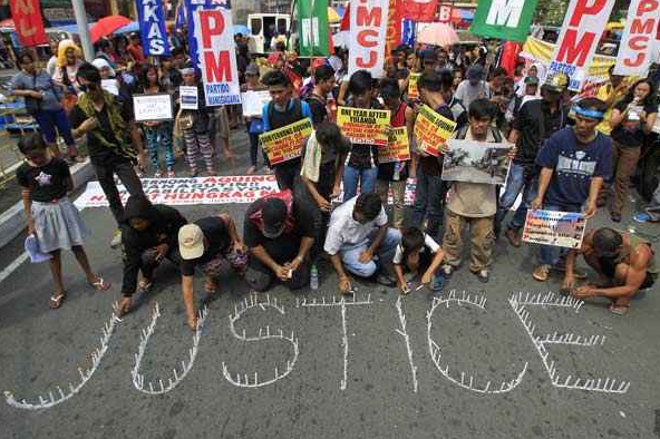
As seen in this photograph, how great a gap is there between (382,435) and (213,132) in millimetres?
6487

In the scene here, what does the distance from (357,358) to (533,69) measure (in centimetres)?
744

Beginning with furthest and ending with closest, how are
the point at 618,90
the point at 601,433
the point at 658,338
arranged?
the point at 618,90 → the point at 658,338 → the point at 601,433

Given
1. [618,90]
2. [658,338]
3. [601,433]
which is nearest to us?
[601,433]

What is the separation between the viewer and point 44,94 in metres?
7.26

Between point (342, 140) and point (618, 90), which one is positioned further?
point (618, 90)

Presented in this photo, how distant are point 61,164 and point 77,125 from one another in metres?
0.93

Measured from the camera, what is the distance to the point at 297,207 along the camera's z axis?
4071 millimetres

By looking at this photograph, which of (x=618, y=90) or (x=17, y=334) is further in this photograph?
(x=618, y=90)

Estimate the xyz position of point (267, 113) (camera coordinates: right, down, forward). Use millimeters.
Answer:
(-754, -1275, 4916)

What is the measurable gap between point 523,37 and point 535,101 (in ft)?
5.56

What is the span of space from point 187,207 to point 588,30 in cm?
596

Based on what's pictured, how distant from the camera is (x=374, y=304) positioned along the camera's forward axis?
4.13 meters

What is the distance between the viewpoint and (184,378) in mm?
3296

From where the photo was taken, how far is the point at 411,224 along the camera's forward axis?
5552mm

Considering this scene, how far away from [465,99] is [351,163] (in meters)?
3.29

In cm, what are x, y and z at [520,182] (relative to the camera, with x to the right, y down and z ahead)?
(234, -46, 505)

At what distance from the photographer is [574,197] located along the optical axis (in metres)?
4.19

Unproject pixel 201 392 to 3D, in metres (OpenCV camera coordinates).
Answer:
(-0.99, 1.34, 3.17)

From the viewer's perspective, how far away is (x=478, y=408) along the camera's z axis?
9.99 feet

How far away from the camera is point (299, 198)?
434 centimetres

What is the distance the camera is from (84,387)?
3222 mm
